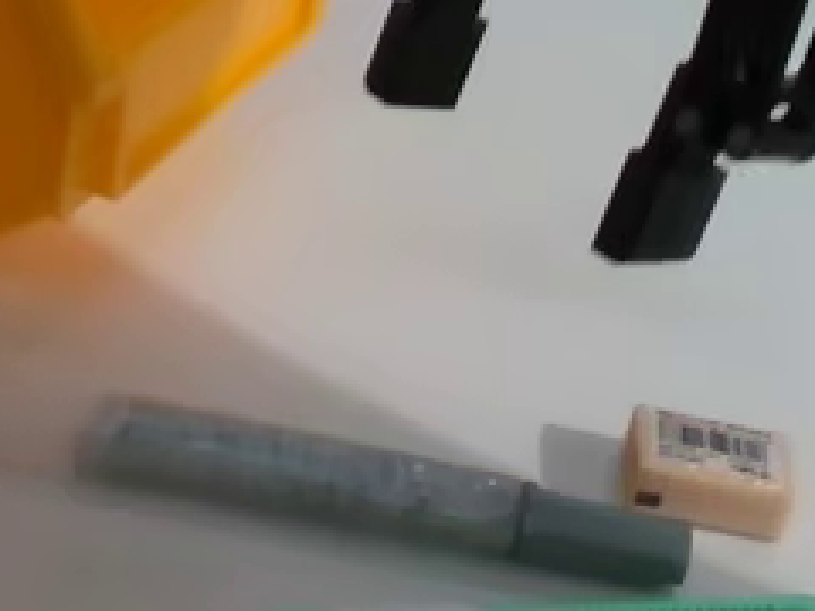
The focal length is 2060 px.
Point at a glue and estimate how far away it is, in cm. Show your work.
Location: (378, 490)
Edges: (83, 433), (689, 555)
Span in pixels = √((689 - 83)² + (555 - 433)²) = 618 px
Real span ≈ 11.2 cm
Depth = focal length × real span / span in pixels = 2060 × 11.2 / 618 = 37.3 cm
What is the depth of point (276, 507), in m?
0.375
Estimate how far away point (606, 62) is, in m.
0.599
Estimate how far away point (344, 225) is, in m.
0.480
